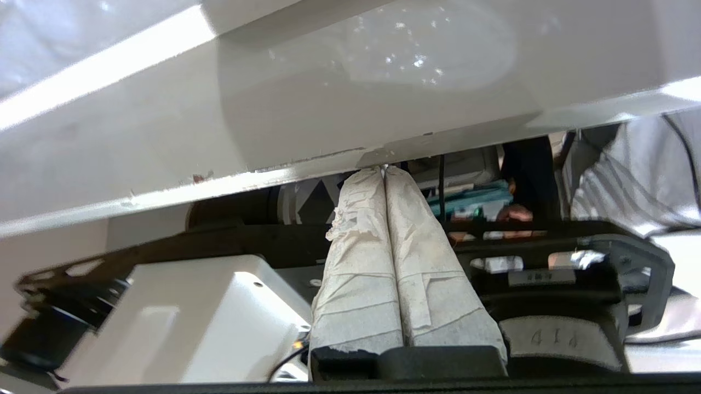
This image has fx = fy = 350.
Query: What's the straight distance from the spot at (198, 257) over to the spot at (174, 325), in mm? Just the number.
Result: 79
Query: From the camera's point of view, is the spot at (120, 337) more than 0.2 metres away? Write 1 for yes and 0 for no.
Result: 1
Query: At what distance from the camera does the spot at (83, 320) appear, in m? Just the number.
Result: 0.528
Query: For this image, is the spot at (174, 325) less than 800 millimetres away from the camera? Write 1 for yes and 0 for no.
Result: 1
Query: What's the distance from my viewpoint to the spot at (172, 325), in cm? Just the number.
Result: 33.0
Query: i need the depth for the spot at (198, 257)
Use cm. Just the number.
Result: 38.5
